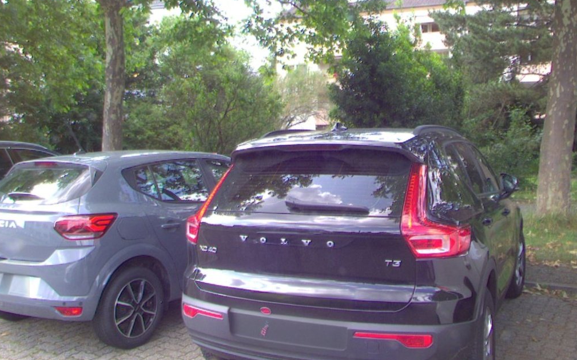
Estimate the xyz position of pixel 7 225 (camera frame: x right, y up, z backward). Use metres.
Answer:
(-2.14, -0.33, -4.32)

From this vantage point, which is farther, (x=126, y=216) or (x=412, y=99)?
(x=412, y=99)

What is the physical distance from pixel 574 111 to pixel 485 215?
604 centimetres

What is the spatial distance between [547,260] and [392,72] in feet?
27.1

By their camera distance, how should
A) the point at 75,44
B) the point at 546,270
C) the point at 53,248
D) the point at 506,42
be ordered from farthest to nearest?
the point at 506,42 > the point at 75,44 > the point at 546,270 > the point at 53,248

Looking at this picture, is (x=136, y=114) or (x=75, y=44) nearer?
(x=75, y=44)

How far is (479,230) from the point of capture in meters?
3.14

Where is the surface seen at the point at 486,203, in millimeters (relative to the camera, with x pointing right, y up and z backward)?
(1333, -152, -3762)

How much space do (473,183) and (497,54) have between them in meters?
21.7

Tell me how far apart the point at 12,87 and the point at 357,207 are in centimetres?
2646

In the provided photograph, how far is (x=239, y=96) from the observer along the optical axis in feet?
65.5

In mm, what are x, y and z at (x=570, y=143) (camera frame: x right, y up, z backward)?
(4295, 530, -8456)

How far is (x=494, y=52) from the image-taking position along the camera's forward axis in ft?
76.1

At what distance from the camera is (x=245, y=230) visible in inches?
123

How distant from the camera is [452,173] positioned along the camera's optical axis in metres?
3.38

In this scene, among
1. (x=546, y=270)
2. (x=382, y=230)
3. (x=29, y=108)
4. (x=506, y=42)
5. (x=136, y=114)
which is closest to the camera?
(x=382, y=230)

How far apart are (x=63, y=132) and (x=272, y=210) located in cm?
3185

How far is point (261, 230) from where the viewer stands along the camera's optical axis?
3101 mm

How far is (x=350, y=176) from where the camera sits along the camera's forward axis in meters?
3.16

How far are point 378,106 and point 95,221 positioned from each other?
11.7 meters

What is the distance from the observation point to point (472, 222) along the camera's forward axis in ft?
9.74

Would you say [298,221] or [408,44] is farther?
[408,44]

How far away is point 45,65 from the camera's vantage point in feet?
77.3
